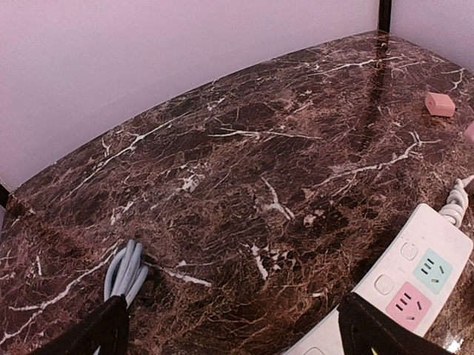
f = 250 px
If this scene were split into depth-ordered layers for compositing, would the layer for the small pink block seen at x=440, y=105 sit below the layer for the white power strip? yes
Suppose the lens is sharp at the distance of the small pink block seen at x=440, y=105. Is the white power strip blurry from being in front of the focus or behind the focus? in front of the focus
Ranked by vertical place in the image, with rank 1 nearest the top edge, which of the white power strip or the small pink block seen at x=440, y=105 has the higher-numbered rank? the white power strip
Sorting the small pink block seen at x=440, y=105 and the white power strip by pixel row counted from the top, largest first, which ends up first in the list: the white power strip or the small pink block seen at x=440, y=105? the white power strip
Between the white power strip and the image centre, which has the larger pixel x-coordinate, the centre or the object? the object
